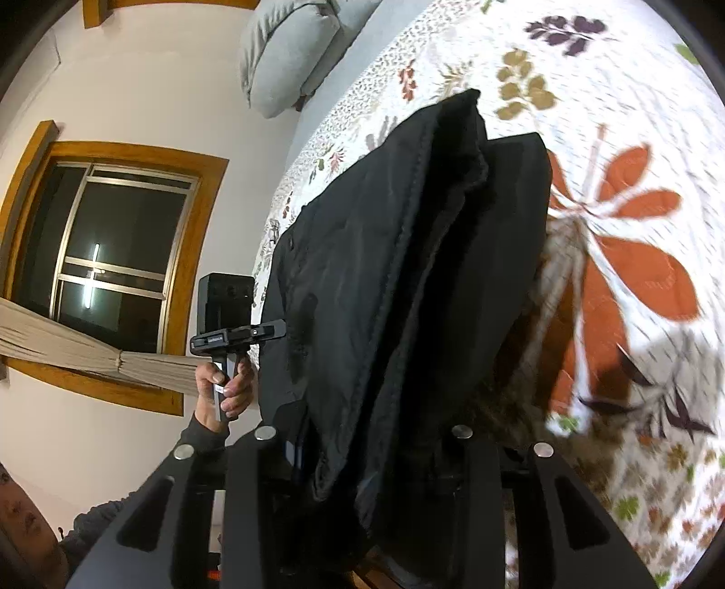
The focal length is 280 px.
Estimate, in the real 3D scene, the distance from the spot at pixel (247, 210) to the spot at pixel (190, 214). Reply in plain English.
Answer:
Best guess: 37.9 centimetres.
In this picture, how far from the camera is the spot at pixel (281, 201)? Reply in plain English.
Answer:
The spot at pixel (281, 201) sits about 91.5 centimetres away.
Give me the depth of the spot at pixel (247, 210). Reply in plain English.
Answer:
159.5 centimetres, roughly.
Distance of the spot at pixel (210, 102) from the lens? Reply in plain English.
Answer:
The spot at pixel (210, 102) sits about 137.2 centimetres away.
The spot at pixel (210, 102) and the spot at pixel (493, 125): distance? Reply in plain English.
Answer:
Around 218.0 centimetres, point to point.
If I'm looking through this camera, how far away is the spot at pixel (190, 214)? Reply in plain English.
Answer:
I'd estimate 143.4 centimetres.
How far does the spot at pixel (555, 274) lie from the point of view of this shot? Reply in plain English.
Answer:
About 10.5 centimetres from the camera.
Compute the depth difference, the spot at pixel (332, 93) minus the spot at pixel (493, 125). Reply in plain English.
Answer:
Something like 55.0 centimetres.
